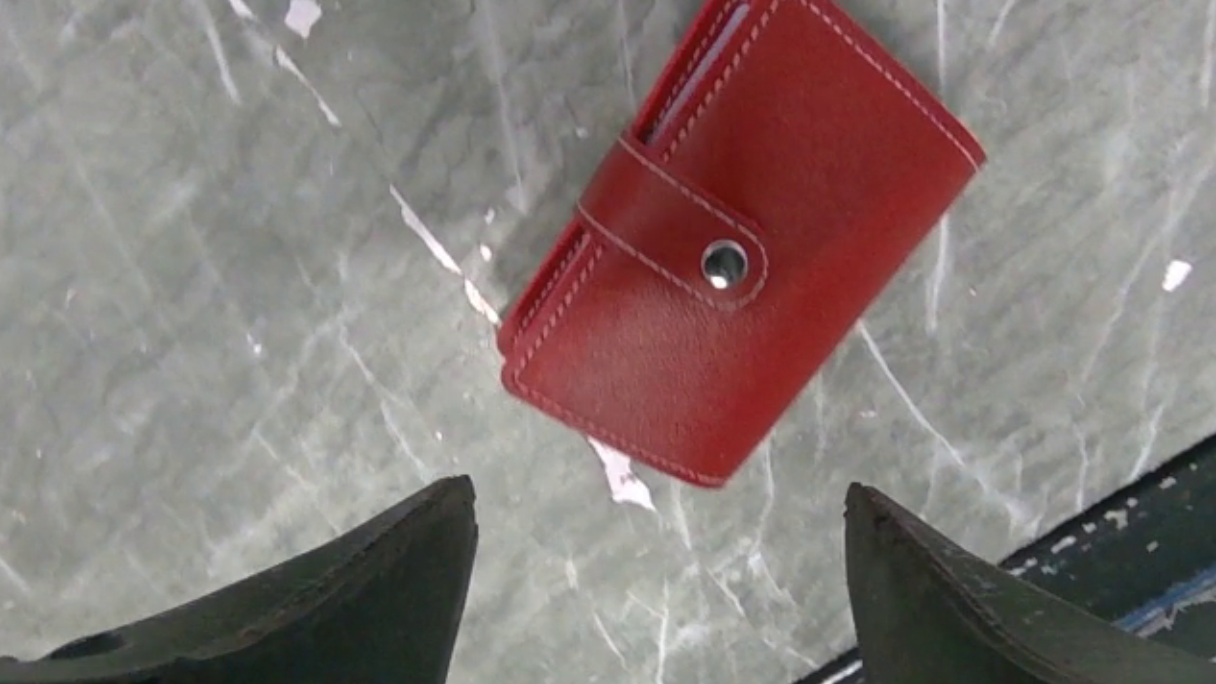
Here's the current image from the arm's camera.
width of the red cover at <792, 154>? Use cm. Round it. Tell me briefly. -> About 7 centimeters.
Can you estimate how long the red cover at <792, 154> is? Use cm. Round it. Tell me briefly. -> Around 10 centimeters, longest side.
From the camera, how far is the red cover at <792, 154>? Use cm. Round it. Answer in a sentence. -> The camera is 17 centimeters from the red cover at <792, 154>.
